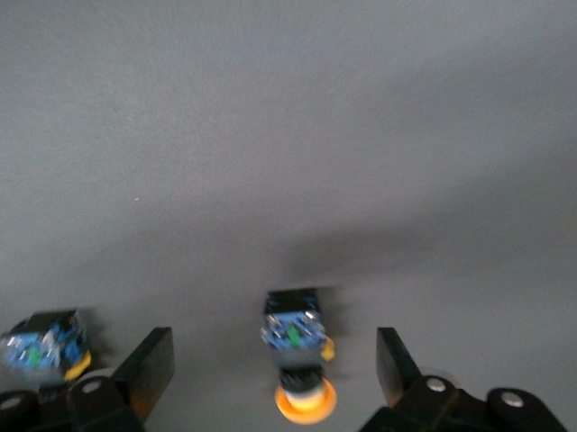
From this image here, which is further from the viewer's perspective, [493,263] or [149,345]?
[493,263]

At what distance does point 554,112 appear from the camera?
19.0cm

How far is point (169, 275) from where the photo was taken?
9.20 inches

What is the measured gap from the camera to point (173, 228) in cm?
22.2

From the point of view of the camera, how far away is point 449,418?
0.09 m

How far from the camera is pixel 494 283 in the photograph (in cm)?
22.5

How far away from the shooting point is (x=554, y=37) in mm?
179

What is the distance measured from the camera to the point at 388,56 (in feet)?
0.61

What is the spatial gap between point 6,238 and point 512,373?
14.23 inches

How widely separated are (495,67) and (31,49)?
25.3cm

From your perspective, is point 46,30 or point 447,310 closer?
point 46,30

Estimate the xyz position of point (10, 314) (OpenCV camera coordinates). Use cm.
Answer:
(-20.2, 7.0, 24.9)

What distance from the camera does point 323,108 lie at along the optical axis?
19.5cm

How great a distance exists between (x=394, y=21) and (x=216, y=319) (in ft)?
0.70

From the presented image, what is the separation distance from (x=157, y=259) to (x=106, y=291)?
0.05m

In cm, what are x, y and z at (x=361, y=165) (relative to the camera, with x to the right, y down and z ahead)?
(4.1, -3.1, 20.4)

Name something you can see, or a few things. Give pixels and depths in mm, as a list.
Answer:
- yellow-capped button [293,337]: 214 mm
